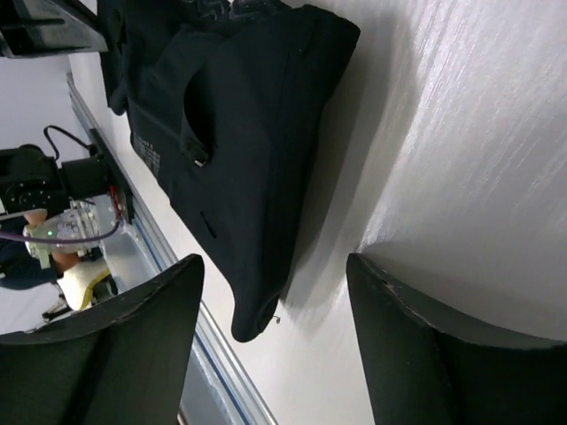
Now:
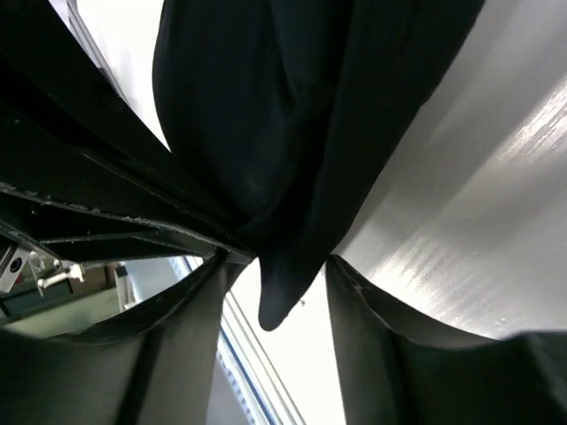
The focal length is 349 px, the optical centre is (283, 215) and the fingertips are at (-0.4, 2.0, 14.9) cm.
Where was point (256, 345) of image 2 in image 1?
[228, 351]
